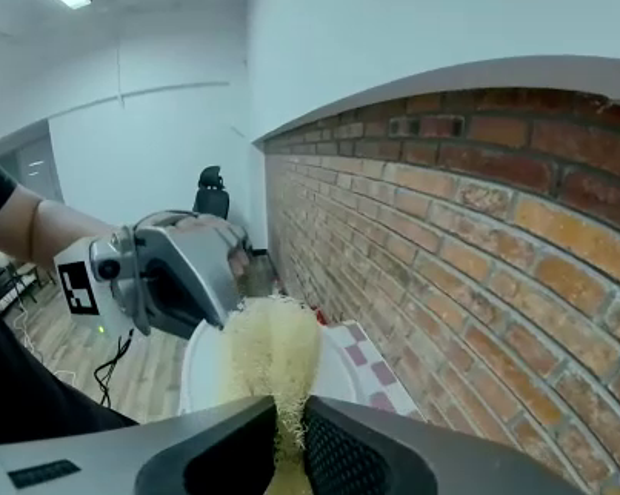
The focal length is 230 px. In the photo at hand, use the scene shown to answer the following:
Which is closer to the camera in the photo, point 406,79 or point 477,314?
point 406,79

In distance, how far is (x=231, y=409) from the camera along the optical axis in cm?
7.7

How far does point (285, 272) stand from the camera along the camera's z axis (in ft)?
6.75

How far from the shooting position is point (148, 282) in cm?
15.9

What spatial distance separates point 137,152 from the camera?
7.310 ft

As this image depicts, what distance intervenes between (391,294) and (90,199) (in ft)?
10.95

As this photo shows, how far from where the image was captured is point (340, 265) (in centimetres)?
93.9

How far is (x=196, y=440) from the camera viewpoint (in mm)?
51

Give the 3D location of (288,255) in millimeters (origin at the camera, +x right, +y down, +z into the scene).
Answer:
(-175, 67, 1880)

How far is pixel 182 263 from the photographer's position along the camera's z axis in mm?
136

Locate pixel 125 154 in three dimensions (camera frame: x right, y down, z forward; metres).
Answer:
(-2.087, -1.158, 2.179)

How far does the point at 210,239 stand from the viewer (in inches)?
6.28

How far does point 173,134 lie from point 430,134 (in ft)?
9.18

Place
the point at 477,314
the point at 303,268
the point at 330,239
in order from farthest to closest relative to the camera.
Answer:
the point at 303,268 → the point at 330,239 → the point at 477,314

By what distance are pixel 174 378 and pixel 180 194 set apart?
212.0 cm

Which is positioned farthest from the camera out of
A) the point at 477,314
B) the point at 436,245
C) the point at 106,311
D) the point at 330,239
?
the point at 330,239

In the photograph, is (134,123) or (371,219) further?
(134,123)

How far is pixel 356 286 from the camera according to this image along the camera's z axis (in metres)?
0.82

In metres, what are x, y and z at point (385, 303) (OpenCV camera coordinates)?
(0.223, 0.160, 0.653)

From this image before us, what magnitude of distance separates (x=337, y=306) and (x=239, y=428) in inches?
37.46

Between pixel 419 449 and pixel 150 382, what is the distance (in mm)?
1790

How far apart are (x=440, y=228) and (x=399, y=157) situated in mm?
217

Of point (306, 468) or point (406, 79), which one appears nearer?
point (306, 468)
